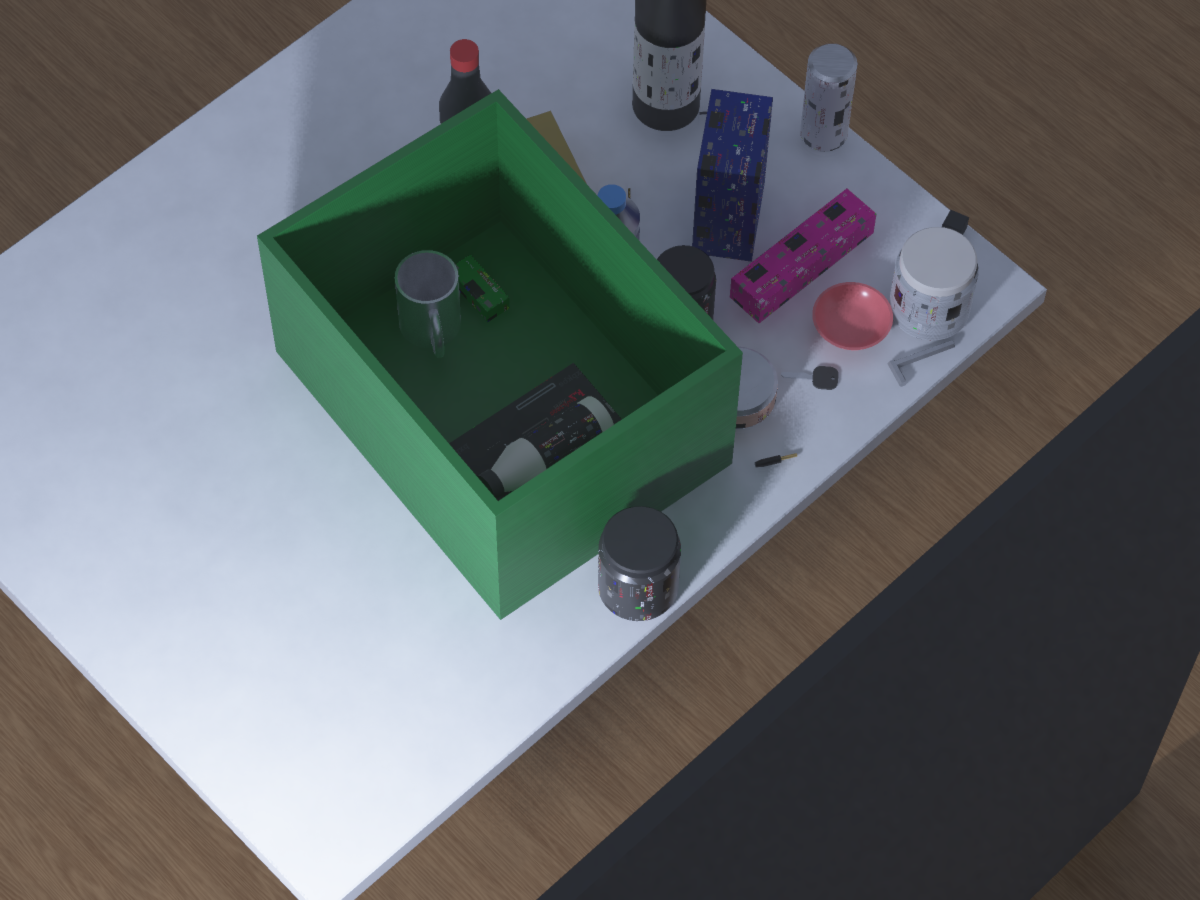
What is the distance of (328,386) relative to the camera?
3.01 m

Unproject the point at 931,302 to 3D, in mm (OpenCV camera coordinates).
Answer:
(346, -154, 3051)

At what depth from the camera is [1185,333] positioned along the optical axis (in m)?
2.46

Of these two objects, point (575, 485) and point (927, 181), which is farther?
point (927, 181)

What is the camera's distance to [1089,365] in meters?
4.12

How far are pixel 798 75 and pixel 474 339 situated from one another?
1.40 metres

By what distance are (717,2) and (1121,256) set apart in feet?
2.41

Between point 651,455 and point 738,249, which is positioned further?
point 738,249

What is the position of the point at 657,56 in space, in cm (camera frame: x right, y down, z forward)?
(6.2, -42.2, 314.1)

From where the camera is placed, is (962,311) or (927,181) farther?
(927,181)

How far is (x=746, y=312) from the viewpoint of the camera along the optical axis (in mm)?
3136

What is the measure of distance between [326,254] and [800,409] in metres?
0.52

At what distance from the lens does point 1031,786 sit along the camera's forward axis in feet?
10.58

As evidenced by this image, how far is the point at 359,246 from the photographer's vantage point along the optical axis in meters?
3.04

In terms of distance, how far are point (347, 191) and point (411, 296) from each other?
20.9 cm

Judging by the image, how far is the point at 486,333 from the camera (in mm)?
3118

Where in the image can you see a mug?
[428,300]

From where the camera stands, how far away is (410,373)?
3092 millimetres

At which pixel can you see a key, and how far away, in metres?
[817, 377], 3.094 metres
